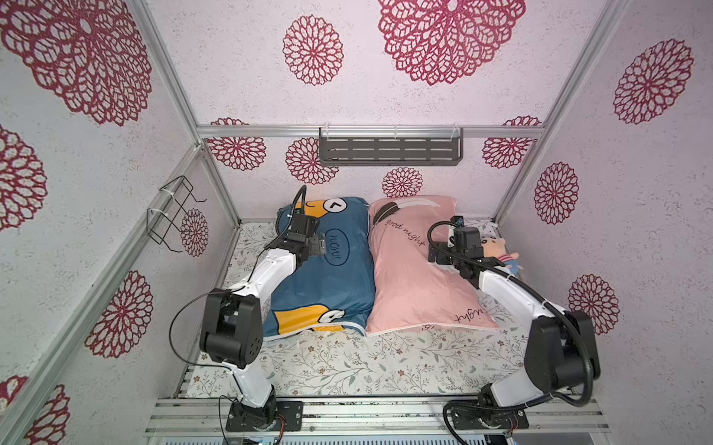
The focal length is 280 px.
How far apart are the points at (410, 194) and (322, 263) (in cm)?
50.0
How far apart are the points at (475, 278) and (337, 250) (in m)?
0.523
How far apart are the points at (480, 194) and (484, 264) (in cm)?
66.9
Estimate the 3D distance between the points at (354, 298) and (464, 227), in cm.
40.3
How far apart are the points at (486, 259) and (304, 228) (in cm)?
46.1
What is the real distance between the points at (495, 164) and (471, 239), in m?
0.554
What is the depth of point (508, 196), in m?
1.163
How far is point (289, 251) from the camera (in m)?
0.647
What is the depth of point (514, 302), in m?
0.541
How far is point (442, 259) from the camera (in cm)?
83.2
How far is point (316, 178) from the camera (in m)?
1.122
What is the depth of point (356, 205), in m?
1.188
